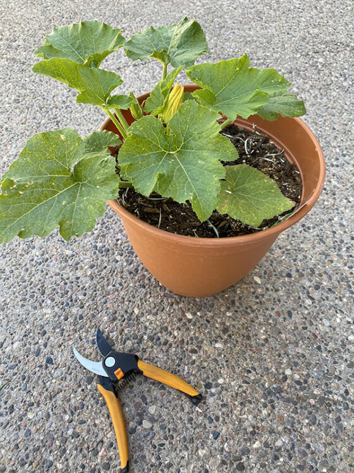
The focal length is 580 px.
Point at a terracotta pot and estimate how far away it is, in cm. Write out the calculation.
Location: (224, 253)
Opposite edges: (156, 278), (317, 143)
Apparent span = √((317 - 156)² + (278 - 143)²) = 210 px
Real span ≈ 36.4 cm
Depth = focal length · real span / apparent span = 580 · 36.4 / 210 = 100.5 cm
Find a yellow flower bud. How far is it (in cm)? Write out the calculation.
Location: (172, 102)
Opposite edges: (164, 121), (181, 85)
Apparent span = √((181 - 164)² + (121 - 85)²) = 40 px
Real span ≈ 6.4 cm
Depth = focal length · real span / apparent span = 580 · 6.4 / 40 = 92.8 cm
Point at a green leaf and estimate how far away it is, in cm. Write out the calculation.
Location: (179, 157)
Opposite edges: (121, 148), (236, 158)
Apparent span = √((236 - 121)² + (158 - 148)²) = 115 px
Real span ≈ 17.3 cm
Depth = focal length · real span / apparent span = 580 · 17.3 / 115 = 87.3 cm
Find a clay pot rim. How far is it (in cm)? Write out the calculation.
Location: (231, 240)
Opposite edges: (119, 213), (320, 192)
Apparent span = √((320 - 119)² + (213 - 192)²) = 202 px
Real span ≈ 32.1 cm
Depth = focal length · real span / apparent span = 580 · 32.1 / 202 = 92.2 cm
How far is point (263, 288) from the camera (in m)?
1.199
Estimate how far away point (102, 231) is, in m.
1.304
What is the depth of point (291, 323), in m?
1.149
